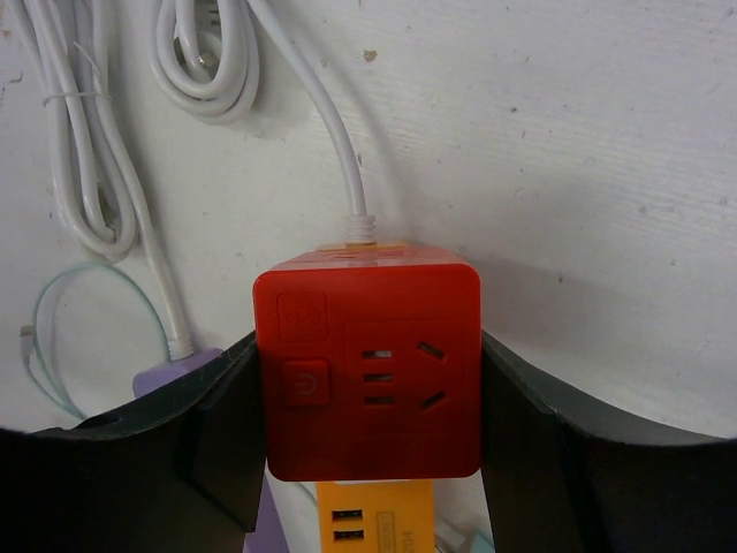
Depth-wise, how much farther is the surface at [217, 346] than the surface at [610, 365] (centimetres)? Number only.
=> 7.8
